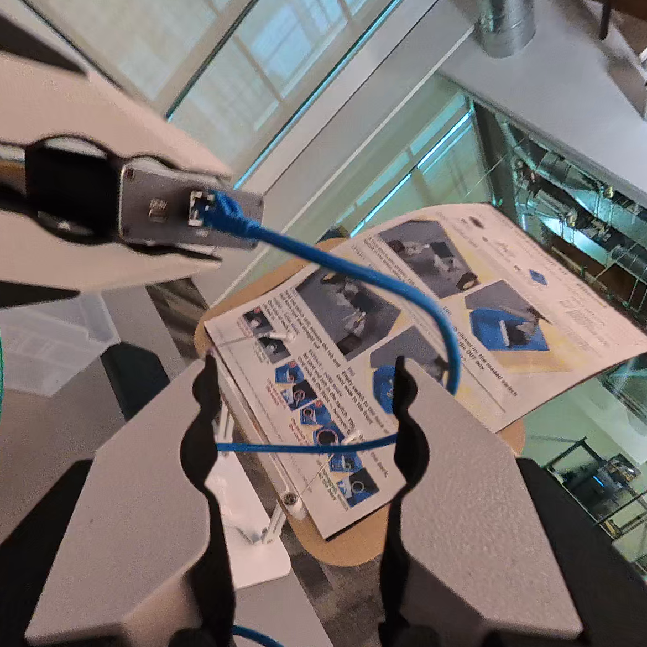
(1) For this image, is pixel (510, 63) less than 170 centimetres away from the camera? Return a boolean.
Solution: false
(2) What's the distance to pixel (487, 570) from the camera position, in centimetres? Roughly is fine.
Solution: 6 centimetres
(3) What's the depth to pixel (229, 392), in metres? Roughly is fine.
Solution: 0.46 metres
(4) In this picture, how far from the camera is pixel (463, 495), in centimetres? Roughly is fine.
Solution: 8 centimetres
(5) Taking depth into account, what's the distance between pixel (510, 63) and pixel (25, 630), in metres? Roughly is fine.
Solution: 3.84 metres
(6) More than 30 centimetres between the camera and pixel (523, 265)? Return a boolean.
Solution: true
